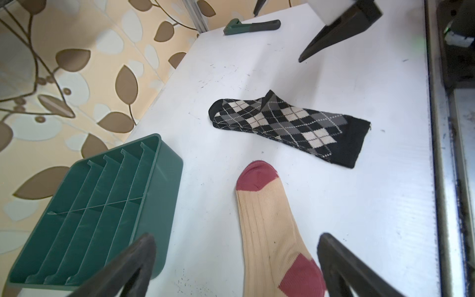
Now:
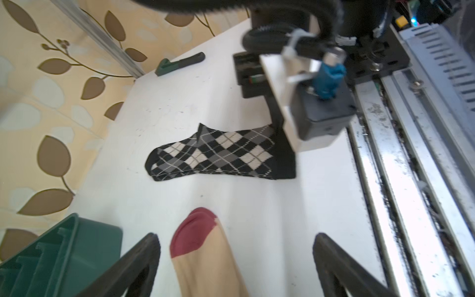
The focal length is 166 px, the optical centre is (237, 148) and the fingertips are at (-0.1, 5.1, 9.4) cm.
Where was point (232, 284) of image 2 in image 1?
[286, 224]
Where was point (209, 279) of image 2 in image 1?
[266, 215]
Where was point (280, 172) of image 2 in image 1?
[339, 158]
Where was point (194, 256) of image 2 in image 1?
[255, 195]
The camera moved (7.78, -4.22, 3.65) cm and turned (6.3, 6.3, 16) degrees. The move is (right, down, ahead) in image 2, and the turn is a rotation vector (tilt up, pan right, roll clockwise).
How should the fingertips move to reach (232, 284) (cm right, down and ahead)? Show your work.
Same point in image 1: (286, 224)
Lens distortion: small
Without the rotation = (286, 224) rotated by (-6.3, -6.3, -16) degrees = (291, 229)
Shift in x = 291 - 232 = 59 px
Pixels from centre = 291 - 237 = 54 px
Depth = (focal length × move right - pixels from centre × move ahead) / shift = (166 × 7.78 - 54 × 3.65) / 59 = (1291.48 - 197.1) / 59 = 1094.38 / 59 = 18.5 cm
Right of the camera ≈ -0.5 cm
Down from the camera ≈ 14.2 cm
Offset = (right, down, depth) - fingertips = (-0.5, 14.2, 18.5) - (-0.1, 5.1, 9.4) = (-0.4, 9.1, 9.1) cm
If I closed now, would that point be between the fingertips? no
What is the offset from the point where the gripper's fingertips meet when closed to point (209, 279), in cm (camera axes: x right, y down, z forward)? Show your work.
Same point in image 1: (266, 215)
Lens distortion: small
Without the rotation = (266, 215) rotated by (-6.3, -6.3, -16) degrees = (269, 227)
Shift in x = 269 - 209 = 60 px
Pixels from centre = 269 - 237 = 32 px
Depth = (focal length × move right - pixels from centre × move ahead) / shift = (166 × 7.78 - 32 × 3.65) / 60 = (1291.48 - 116.8) / 60 = 1174.68 / 60 = 19.6 cm
Right of the camera ≈ -3.2 cm
Down from the camera ≈ 14.6 cm
Offset = (right, down, depth) - fingertips = (-3.2, 14.6, 19.6) - (-0.1, 5.1, 9.4) = (-3.1, 9.5, 10.2) cm
If I closed now, would that point be between the fingertips? no
